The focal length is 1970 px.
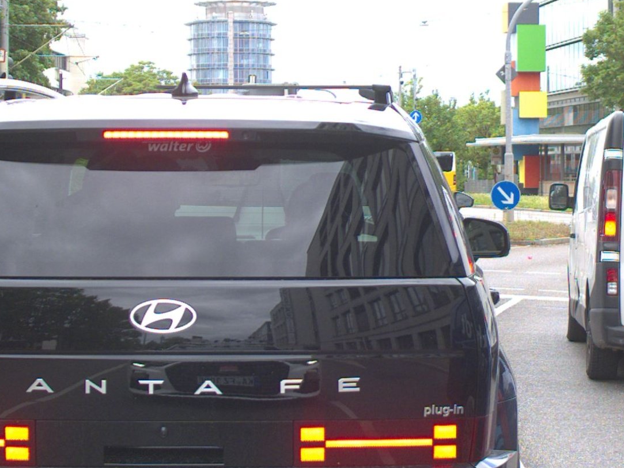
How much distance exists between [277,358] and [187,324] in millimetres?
235

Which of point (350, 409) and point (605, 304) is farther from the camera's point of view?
point (605, 304)

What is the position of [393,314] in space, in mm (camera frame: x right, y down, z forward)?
(201, 199, 4885)

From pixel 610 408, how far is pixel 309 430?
26.3 ft

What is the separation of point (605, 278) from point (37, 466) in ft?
33.3

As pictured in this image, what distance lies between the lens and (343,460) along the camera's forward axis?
197 inches

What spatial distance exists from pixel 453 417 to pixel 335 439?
0.98 ft

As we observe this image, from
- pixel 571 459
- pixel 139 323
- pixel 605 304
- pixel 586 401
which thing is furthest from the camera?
pixel 605 304

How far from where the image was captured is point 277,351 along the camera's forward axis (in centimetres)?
480

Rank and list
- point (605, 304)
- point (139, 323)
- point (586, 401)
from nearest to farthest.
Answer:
point (139, 323) < point (586, 401) < point (605, 304)

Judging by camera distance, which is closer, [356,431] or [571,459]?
[356,431]

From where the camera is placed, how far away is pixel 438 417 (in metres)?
4.93

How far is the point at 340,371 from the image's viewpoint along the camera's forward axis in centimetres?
492

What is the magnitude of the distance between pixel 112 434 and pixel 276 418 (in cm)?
41

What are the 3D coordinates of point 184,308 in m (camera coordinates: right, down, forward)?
(-0.32, 0.18, 4.92)

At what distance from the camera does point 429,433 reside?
4.91 meters

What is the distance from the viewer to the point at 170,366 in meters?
4.89

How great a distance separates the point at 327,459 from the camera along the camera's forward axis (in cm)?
497

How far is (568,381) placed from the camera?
1411cm

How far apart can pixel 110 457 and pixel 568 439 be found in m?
6.49

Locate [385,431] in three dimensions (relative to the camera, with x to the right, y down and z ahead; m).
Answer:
(0.18, 0.49, 4.93)

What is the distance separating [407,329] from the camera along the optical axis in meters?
5.00

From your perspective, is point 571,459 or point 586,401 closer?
point 571,459
